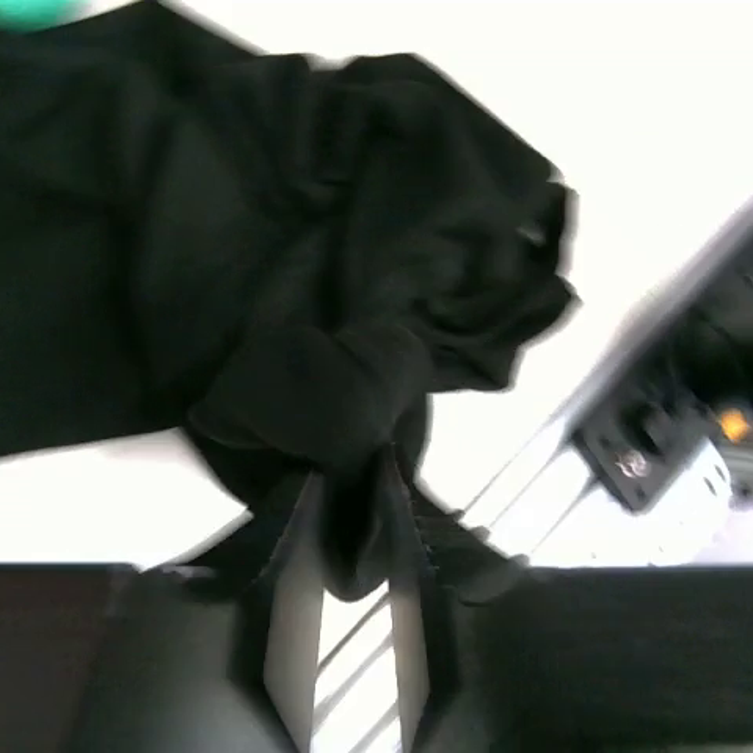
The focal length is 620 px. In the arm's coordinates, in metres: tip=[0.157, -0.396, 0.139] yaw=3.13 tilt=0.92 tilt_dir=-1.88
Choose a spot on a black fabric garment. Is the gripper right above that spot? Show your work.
Black fabric garment: at (132, 223)
Spot straight below the gripper: (355, 456)
Offset right in the picture ≈ -0.050 m
Offset up in the picture ≈ 0.075 m
Picture right, in the arm's axes = (cos(yaw), sin(yaw)) = (cos(3.13), sin(3.13)) = (-1.000, 0.012)
Picture up, in the arm's axes = (-sin(yaw), cos(yaw)) = (-0.012, -1.000)
Move = offset right × picture right + offset up × picture up = -0.050 × (-1.000, 0.012) + 0.075 × (-0.012, -1.000) = (0.049, -0.076) m
New position = tip + move = (0.157, -0.396) + (0.049, -0.076) = (0.206, -0.472) m
Distance to move = √(0.049² + (-0.076)²) = 0.090 m
Lined up (within 0.02 m)? 0.090 ≥ 0.02, so no
